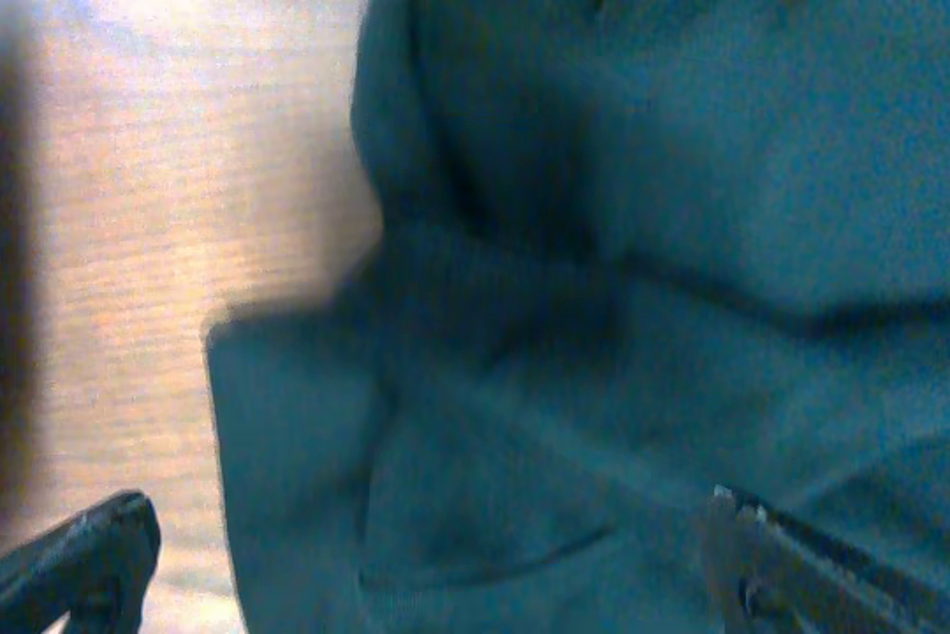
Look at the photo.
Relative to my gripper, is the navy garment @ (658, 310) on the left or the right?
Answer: For the navy garment, it's right.
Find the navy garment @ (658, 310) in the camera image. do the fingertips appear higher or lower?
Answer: In the camera image, the fingertips appear lower than the navy garment @ (658, 310).
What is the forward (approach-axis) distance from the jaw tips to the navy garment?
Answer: About 11.1 cm along the axis.
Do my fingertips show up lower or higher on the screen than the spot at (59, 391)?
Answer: The fingertips are lower in the photo.
